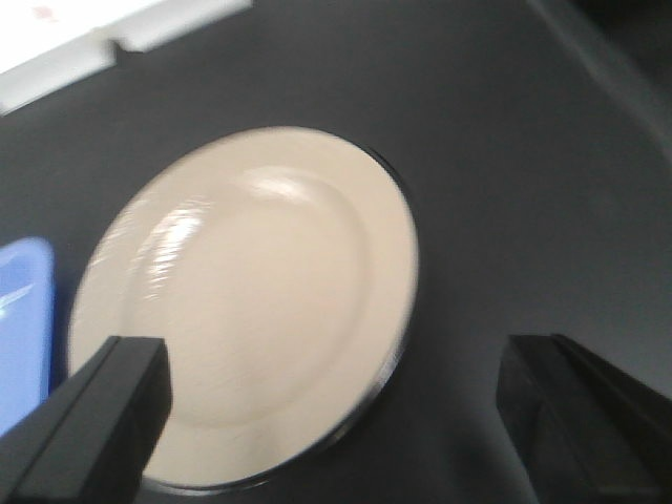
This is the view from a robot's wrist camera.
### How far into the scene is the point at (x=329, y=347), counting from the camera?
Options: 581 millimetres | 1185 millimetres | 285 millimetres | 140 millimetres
285 millimetres

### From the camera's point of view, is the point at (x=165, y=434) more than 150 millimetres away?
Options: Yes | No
Yes

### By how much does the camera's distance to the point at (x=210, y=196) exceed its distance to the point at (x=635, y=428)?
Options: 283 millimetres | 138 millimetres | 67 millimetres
283 millimetres

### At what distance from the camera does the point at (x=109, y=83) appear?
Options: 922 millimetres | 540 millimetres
540 millimetres

